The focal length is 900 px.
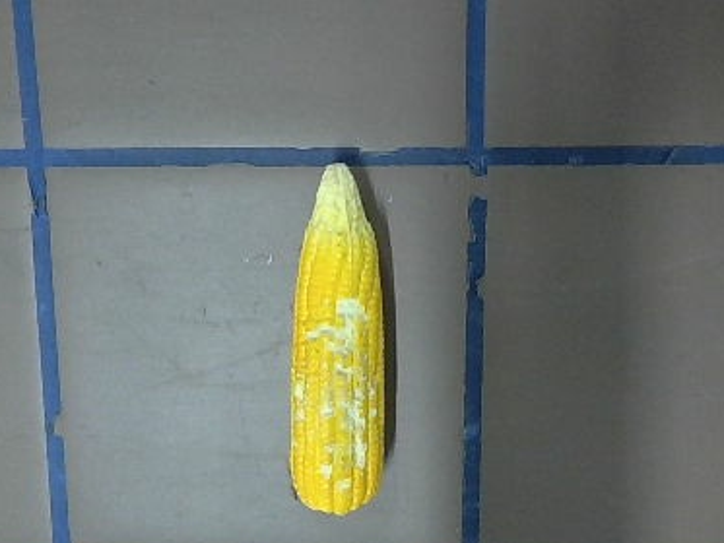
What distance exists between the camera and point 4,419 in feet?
1.707

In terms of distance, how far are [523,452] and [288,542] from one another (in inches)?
5.82

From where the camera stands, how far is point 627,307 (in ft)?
1.628

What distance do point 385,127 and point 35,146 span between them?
0.190 meters

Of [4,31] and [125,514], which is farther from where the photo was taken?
[125,514]

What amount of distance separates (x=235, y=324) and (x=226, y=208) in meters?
0.066

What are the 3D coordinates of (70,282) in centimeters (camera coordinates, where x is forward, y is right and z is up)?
(50.3, -16.3, -0.6)

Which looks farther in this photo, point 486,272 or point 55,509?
point 55,509

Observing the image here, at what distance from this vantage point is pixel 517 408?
1.670ft

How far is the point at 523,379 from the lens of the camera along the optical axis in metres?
0.506

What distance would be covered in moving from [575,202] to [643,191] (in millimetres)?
37

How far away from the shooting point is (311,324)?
46.0cm

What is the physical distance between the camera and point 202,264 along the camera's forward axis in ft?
1.639

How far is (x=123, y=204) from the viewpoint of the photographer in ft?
1.622

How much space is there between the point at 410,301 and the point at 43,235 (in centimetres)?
20.6

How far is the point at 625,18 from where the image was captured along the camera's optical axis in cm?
46.7

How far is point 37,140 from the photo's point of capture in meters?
0.489

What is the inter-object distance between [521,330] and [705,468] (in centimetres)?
13.5

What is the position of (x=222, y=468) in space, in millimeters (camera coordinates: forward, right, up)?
(522, -81, -115)

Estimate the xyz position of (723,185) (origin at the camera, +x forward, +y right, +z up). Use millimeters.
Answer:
(481, 194, 46)

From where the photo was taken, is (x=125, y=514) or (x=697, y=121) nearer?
(x=697, y=121)
